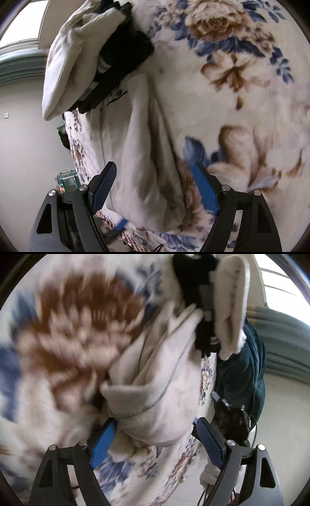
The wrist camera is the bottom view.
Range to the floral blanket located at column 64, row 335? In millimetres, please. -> Somewhere near 74mm.
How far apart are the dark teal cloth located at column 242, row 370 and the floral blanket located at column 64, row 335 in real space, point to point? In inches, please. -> The distance is about 27.3in.
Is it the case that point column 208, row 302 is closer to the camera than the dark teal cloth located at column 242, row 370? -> yes
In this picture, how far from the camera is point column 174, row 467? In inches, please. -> Looks like 15.9in.
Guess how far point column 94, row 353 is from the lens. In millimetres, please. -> The depth is 104mm.
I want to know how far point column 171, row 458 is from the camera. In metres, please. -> Estimated at 0.334m.
